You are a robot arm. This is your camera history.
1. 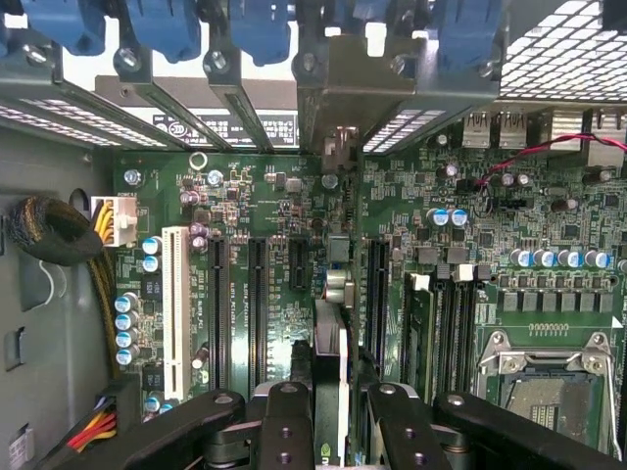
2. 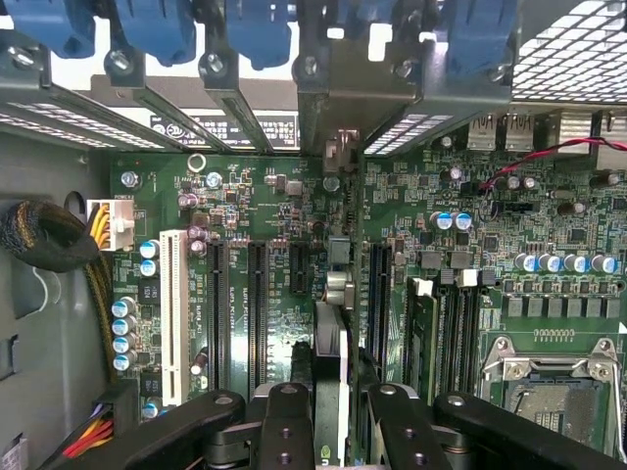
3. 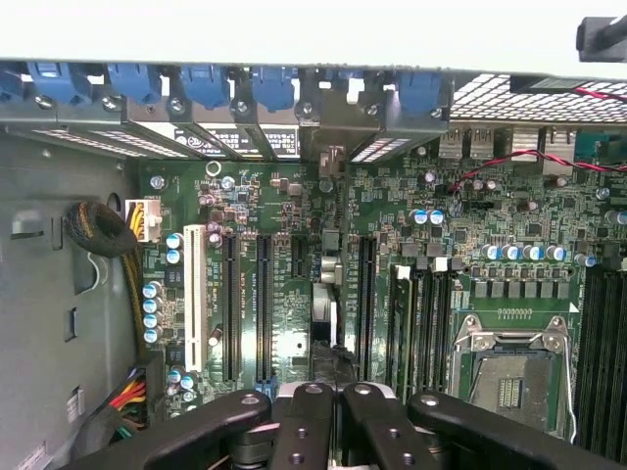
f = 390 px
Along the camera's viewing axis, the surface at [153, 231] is twenty-two centimetres out.
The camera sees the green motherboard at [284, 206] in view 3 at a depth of twenty-three centimetres.
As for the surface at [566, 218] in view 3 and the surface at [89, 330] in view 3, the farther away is the surface at [566, 218] in view 3.
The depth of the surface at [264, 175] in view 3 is twenty-three centimetres.
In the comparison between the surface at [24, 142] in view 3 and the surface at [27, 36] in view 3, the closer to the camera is the surface at [27, 36] in view 3.
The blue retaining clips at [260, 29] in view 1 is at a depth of eight centimetres.
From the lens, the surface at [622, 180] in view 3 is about twenty-four centimetres away.
